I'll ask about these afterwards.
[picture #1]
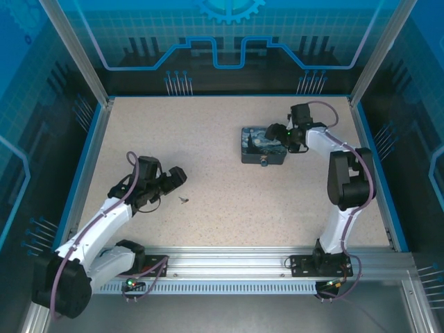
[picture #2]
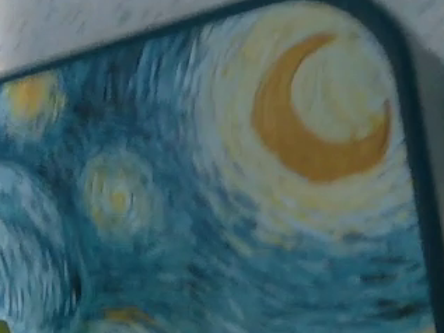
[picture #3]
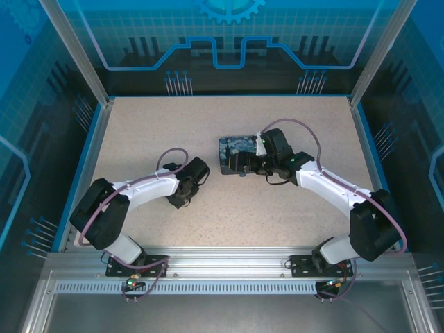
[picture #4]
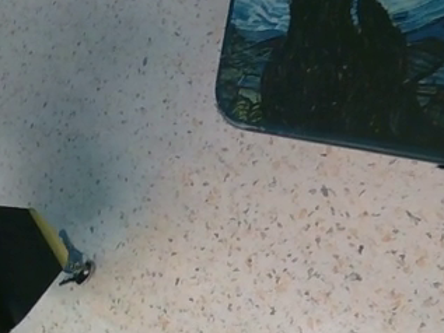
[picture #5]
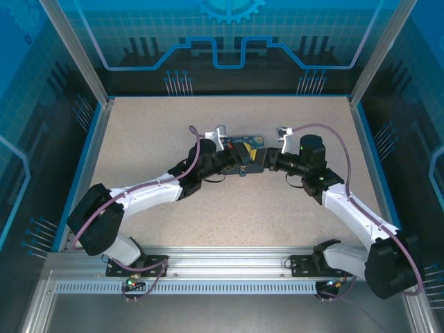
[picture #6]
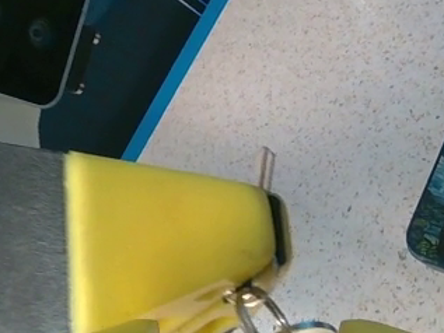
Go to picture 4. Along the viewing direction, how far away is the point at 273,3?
I'd say 0.175 m.
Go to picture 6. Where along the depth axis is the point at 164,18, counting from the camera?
I'd estimate 0.806 m.
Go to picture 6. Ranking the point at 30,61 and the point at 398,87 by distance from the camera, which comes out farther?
The point at 398,87 sits farther back.
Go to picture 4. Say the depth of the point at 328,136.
The point at 328,136 sits about 0.160 m away.
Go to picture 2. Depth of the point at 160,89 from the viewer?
0.093 m.
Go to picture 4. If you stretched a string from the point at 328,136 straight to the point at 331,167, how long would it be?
That's roughly 0.082 m.
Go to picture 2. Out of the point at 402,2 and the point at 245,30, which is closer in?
The point at 245,30 is nearer the lens.
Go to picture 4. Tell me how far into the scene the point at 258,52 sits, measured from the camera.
About 0.177 m from the camera.
